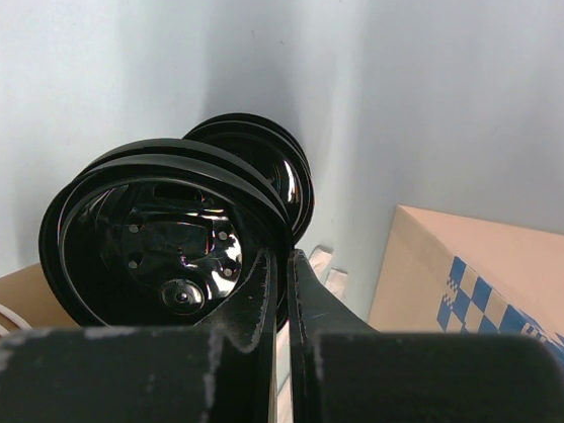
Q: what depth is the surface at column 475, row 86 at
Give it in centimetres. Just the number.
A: 25.9
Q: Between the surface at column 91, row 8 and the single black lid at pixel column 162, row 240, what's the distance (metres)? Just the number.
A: 0.200
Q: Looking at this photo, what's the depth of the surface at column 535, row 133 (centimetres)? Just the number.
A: 26.4
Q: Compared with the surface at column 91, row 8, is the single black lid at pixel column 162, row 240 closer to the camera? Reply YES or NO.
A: YES
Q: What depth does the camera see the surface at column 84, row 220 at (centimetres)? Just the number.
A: 13.9
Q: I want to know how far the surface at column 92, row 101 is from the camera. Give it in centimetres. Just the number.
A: 27.7
